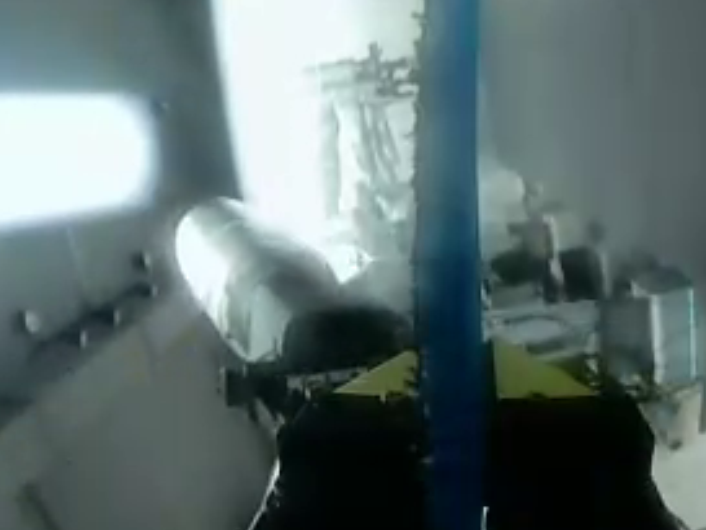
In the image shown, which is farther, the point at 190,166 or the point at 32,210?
the point at 190,166

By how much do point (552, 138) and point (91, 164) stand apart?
3110mm

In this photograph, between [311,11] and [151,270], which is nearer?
[151,270]

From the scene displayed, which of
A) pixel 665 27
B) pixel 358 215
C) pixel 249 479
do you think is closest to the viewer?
pixel 665 27

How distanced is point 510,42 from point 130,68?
3416 mm

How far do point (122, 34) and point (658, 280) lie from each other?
375.7 centimetres

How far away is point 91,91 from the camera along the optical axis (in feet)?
10.67

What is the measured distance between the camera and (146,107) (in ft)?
13.06

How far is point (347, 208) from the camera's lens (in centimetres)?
161.9

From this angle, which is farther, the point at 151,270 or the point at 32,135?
the point at 151,270

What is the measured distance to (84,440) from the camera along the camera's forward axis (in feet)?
8.86

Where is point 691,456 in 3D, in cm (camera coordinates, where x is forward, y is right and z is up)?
(227.1, 160.6, -107.5)

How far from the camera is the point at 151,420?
11.408ft

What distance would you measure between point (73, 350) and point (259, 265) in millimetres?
2955

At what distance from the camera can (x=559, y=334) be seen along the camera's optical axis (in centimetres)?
212.2

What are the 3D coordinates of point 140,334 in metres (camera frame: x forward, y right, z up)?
(3.455, -1.420, -0.514)

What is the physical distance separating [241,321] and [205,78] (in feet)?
15.84

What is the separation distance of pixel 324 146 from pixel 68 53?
2.34 metres

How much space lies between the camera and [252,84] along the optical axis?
15.338 feet

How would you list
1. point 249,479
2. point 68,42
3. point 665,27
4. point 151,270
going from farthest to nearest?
point 249,479 > point 151,270 > point 68,42 > point 665,27

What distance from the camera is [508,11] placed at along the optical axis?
1.08 m

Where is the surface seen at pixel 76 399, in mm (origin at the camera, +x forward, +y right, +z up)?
(2678, -1533, -799)

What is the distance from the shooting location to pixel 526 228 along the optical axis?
3.53 m
